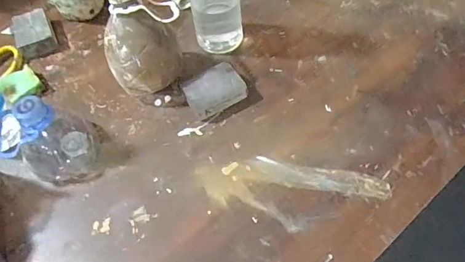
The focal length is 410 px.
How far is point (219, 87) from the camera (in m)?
0.482
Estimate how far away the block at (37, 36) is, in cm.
56.9
